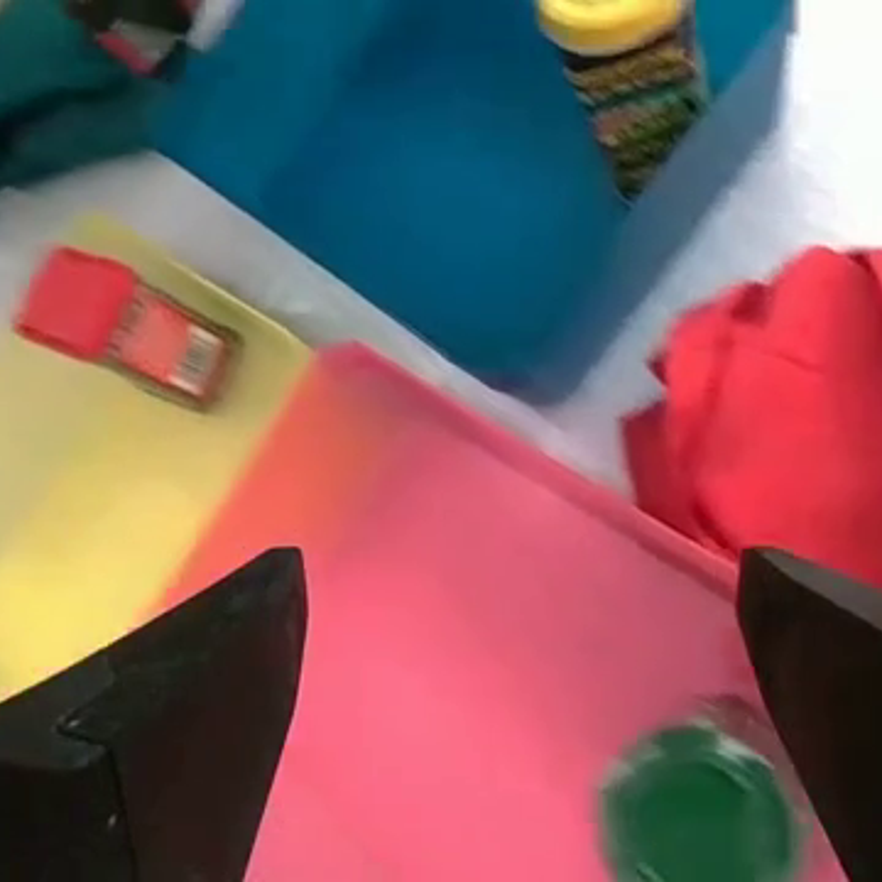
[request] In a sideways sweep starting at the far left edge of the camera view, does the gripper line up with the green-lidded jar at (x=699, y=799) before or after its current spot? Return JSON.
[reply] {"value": "after"}
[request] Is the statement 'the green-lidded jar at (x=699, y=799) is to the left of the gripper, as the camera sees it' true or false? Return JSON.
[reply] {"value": "false"}
